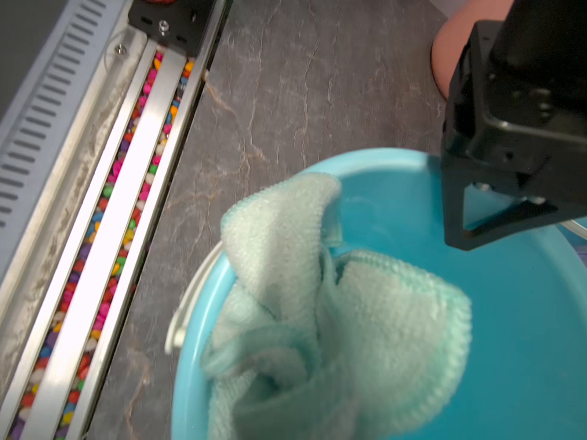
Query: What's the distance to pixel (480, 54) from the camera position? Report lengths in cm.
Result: Its depth is about 9.3 centimetres.
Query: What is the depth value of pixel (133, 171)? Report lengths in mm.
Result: It's roughly 259 millimetres from the lens.
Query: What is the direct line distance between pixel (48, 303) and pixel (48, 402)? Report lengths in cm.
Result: It's about 7.7 centimetres.
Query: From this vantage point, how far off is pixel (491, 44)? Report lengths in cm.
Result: Pixel (491, 44) sits about 9.5 centimetres away.
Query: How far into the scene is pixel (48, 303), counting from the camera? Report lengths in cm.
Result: 22.3 centimetres.
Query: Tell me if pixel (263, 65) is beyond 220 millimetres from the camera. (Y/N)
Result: Y.
